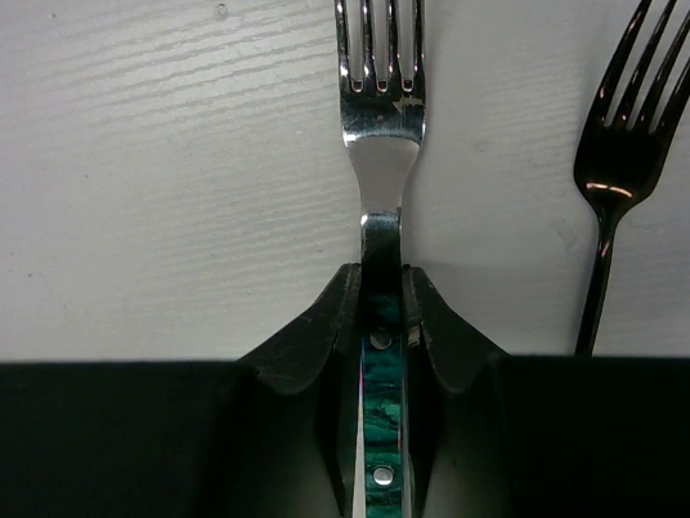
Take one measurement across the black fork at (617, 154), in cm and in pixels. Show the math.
Real size ≈ 2.3 cm
Opposite edges: (580, 140), (660, 171)
Apparent size = sqrt((660 - 580)^2 + (171 - 140)^2) = 86 px
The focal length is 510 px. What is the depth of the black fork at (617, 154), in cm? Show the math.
Distance = focal length * real size / apparent size = 510 * 2.3 / 86 = 13.6 cm
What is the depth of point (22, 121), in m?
0.157
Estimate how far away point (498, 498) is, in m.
0.036
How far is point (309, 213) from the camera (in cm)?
15.2
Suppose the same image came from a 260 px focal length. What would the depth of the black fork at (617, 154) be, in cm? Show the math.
Distance = focal length * real size / apparent size = 260 * 2.3 / 86 = 7.0 cm
